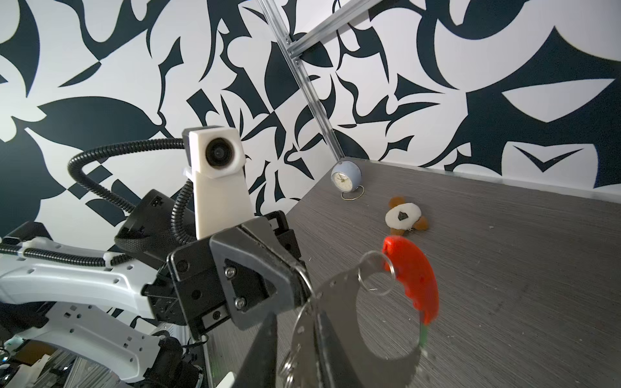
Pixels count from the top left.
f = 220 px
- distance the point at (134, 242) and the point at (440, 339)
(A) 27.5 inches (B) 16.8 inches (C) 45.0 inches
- (B)
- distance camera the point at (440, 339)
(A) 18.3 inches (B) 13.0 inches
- (B)
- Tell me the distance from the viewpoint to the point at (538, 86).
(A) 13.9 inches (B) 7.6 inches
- (A)
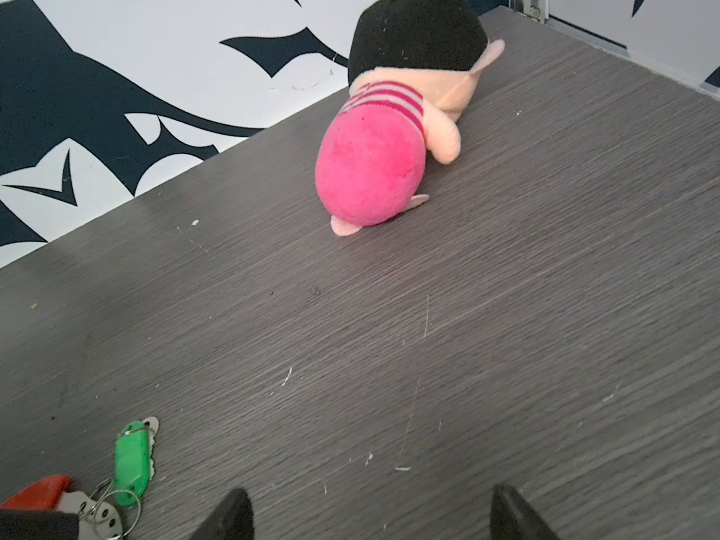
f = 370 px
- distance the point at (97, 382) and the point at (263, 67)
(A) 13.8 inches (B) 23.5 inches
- (A)
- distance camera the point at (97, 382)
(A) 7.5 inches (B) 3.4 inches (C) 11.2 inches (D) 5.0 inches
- (C)
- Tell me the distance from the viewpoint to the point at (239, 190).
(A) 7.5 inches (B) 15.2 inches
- (B)
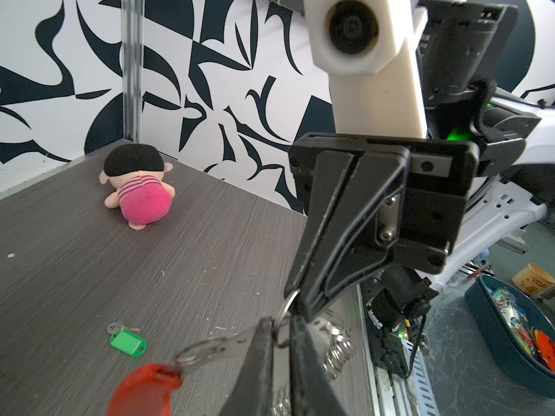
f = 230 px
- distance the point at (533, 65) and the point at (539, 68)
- 0.7 inches.
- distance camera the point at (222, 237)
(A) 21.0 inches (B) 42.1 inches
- (A)
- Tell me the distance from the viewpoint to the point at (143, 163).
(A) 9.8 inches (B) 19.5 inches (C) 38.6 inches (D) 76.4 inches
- (B)
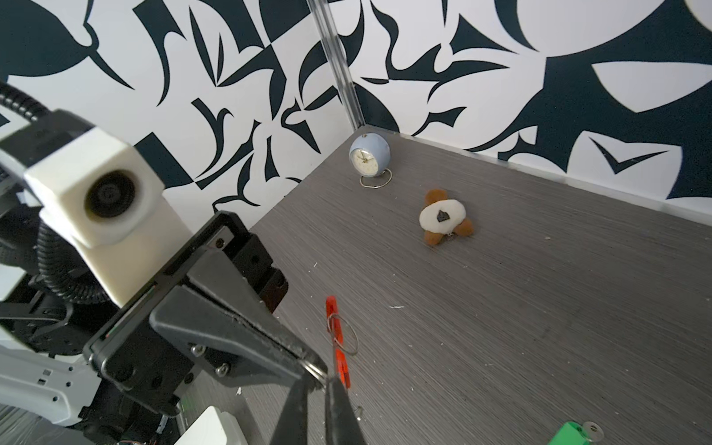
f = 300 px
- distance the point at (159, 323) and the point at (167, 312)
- 0.2 inches.
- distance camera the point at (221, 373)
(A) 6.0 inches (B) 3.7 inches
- (A)
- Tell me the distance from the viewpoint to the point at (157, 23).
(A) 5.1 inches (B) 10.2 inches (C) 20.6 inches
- (C)
